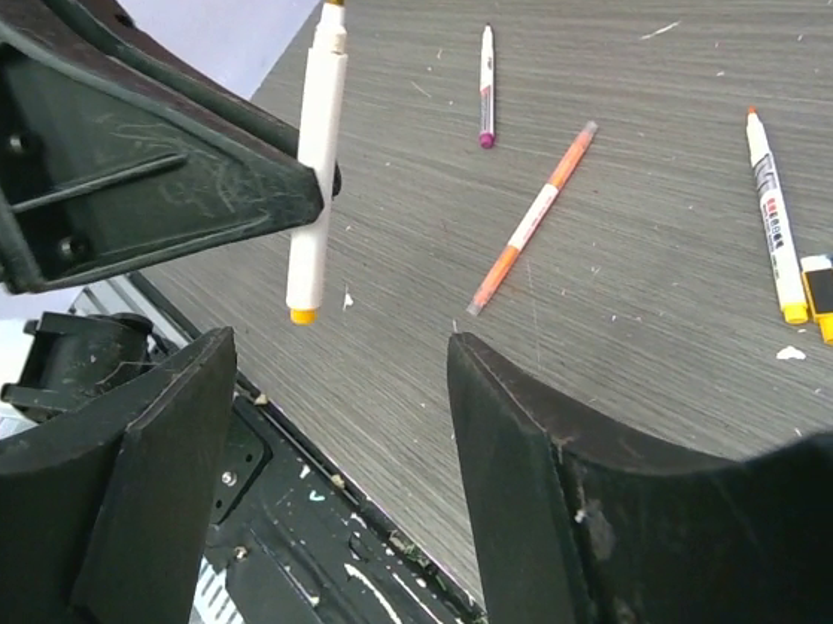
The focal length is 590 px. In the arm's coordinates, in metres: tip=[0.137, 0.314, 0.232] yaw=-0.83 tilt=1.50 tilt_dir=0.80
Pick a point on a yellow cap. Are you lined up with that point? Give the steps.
Yellow cap: at (301, 317)
Where the gripper would land, going straight down: (593, 508)
Gap right in the image: about -0.013 m
Gap up in the image: about 0.012 m
Image right, in the arm's axes = (cos(yaw), sin(yaw)) = (cos(-0.83), sin(-0.83)) = (0.675, -0.738)
Image up, in the arm's axes = (-sin(yaw), cos(yaw)) = (0.738, 0.675)
Move = gap right * image right + gap up * image up = -0.013 * (0.675, -0.738) + 0.012 * (0.738, 0.675) = (0.000, 0.018) m
New position = tip + move = (0.137, 0.314) + (0.000, 0.018) = (0.137, 0.332) m
Distance to move = sqrt(0.000^2 + 0.018^2) = 0.018 m
Lined up (within 0.02 m)? 0.018 < 0.02, so yes
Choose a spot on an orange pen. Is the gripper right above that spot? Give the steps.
Orange pen: at (499, 270)
Where the gripper would land, going straight down: (593, 508)
Gap right in the image: about -0.022 m
Gap up in the image: about 0.150 m
Image right, in the arm's axes = (cos(yaw), sin(yaw)) = (cos(-0.83), sin(-0.83)) = (0.675, -0.738)
Image up, in the arm's axes = (-sin(yaw), cos(yaw)) = (0.738, 0.675)
Move = gap right * image right + gap up * image up = -0.022 * (0.675, -0.738) + 0.150 * (0.738, 0.675) = (0.096, 0.117) m
New position = tip + move = (0.137, 0.314) + (0.096, 0.117) = (0.233, 0.431) m
Distance to move = sqrt(0.096^2 + 0.117^2) = 0.151 m
Lined up (within 0.02 m)? 0.151 >= 0.02, so no
